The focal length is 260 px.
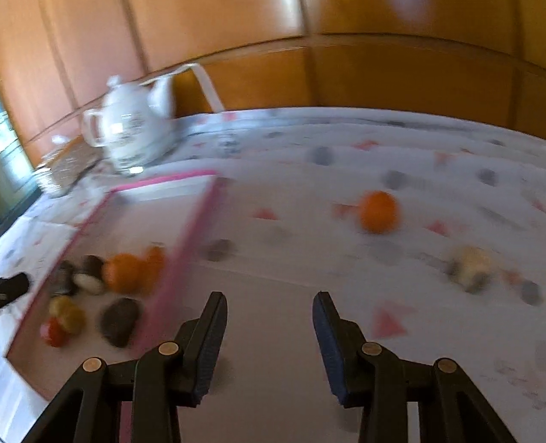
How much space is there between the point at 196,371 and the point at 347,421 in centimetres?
11.1

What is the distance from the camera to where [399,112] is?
1.262ft

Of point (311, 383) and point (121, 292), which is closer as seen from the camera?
point (311, 383)

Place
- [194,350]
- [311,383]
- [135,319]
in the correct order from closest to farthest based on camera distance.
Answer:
[194,350]
[311,383]
[135,319]

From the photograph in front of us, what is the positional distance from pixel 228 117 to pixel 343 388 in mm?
491

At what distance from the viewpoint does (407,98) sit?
0.377m

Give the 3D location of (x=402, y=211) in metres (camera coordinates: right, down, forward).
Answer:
(0.135, -0.011, 0.250)

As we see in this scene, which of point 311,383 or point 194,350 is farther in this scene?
point 311,383

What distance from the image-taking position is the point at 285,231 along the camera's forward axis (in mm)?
251

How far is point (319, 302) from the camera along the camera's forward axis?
0.104m

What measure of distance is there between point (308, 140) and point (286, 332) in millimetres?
296

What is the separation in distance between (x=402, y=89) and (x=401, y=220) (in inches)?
10.85

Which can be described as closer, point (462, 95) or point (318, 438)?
point (318, 438)

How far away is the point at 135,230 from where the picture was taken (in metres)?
0.294

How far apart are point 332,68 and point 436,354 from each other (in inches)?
17.22

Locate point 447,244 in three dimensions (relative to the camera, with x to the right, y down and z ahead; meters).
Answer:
(0.163, 0.021, 0.207)

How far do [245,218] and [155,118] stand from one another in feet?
0.983

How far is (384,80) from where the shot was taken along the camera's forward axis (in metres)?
0.373

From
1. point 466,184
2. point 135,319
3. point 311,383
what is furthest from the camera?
point 466,184

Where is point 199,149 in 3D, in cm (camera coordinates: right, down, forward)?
(-13.0, -12.9, 44.7)

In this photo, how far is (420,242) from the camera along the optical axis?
216mm

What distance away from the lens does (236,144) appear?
0.406m

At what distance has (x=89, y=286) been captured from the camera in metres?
0.209
